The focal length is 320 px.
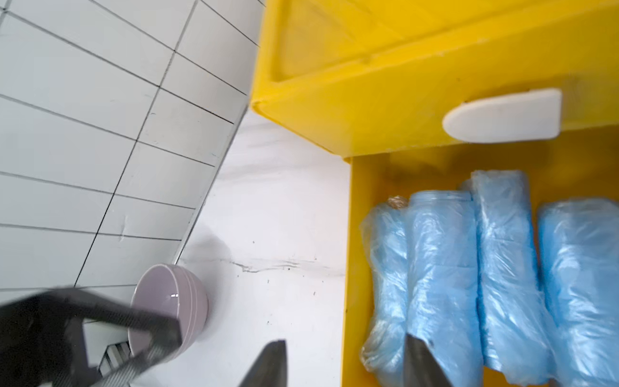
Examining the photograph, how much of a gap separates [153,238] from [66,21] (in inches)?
12.56

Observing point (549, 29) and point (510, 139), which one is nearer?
point (549, 29)

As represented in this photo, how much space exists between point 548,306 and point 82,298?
0.252 metres

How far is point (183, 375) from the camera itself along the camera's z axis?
1.563 feet

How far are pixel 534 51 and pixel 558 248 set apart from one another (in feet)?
0.379

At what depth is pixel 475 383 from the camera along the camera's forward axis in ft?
0.520

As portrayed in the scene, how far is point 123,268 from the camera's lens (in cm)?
57.1

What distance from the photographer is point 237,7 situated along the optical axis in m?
0.527

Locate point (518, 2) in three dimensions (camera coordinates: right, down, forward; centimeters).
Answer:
(5.8, -4.9, 8.0)

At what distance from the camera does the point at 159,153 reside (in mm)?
536

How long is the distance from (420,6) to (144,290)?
493 mm

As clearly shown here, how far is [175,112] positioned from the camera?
52.9 centimetres

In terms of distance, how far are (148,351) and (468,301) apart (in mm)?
173

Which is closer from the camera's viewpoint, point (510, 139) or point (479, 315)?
point (510, 139)

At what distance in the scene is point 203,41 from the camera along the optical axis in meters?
0.515

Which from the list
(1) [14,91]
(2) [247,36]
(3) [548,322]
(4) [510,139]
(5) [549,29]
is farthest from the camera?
(2) [247,36]

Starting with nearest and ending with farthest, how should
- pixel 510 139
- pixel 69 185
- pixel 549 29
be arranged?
pixel 549 29, pixel 510 139, pixel 69 185

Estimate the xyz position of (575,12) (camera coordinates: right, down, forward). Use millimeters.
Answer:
(63, -40, 68)

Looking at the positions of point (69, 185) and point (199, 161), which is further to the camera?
point (199, 161)

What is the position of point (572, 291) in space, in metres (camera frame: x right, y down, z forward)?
(0.129, 0.045, 0.145)

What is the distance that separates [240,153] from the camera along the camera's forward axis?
50.5cm

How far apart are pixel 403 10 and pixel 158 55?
0.469 m

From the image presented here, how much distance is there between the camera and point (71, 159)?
1.525 ft
